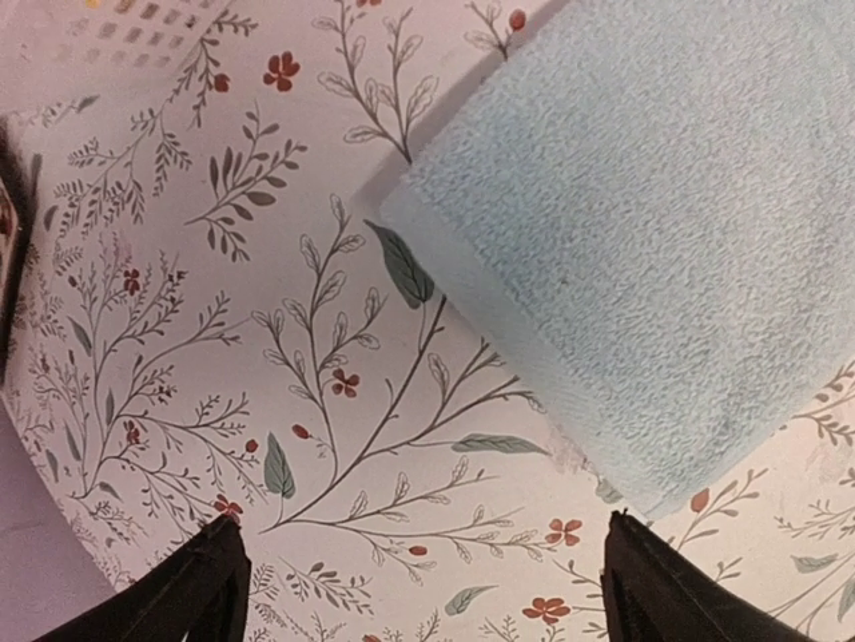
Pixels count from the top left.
direction to move the white perforated plastic basket at (90, 63) to reach the pale blue terry towel at (631, 210), left or right: right
The white perforated plastic basket at (90, 63) is the target; the vertical direction the pale blue terry towel at (631, 210) needs to travel in the image is up.
